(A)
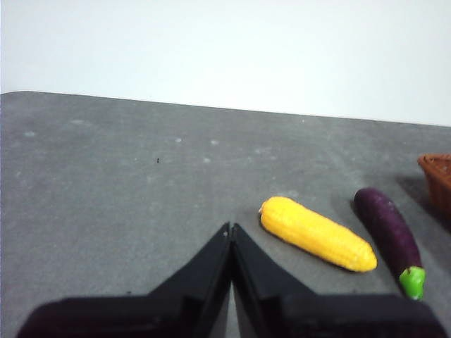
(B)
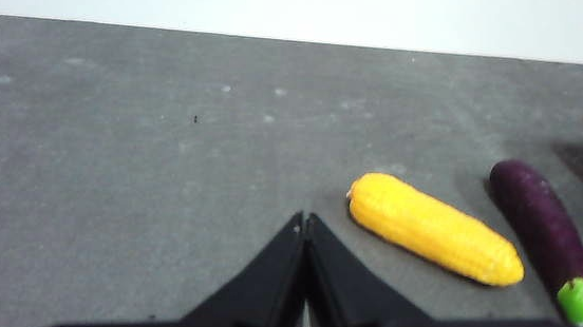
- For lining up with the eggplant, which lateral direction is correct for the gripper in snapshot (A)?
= right
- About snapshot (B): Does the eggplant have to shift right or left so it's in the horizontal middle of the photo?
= left
